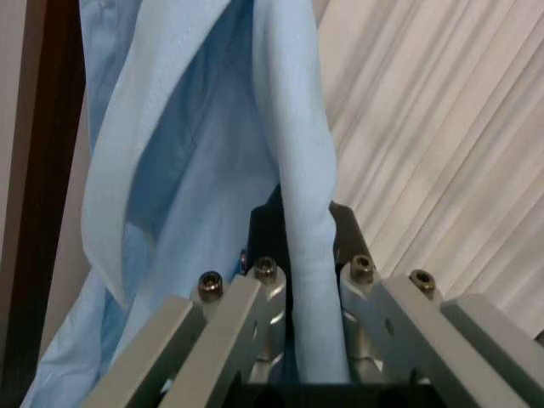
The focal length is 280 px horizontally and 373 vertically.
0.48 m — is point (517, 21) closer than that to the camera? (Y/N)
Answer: Y
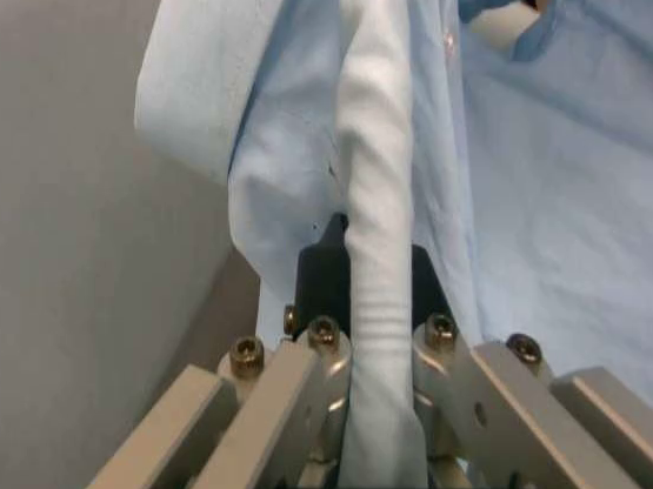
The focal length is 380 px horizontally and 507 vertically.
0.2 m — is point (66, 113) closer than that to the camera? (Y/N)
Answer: N
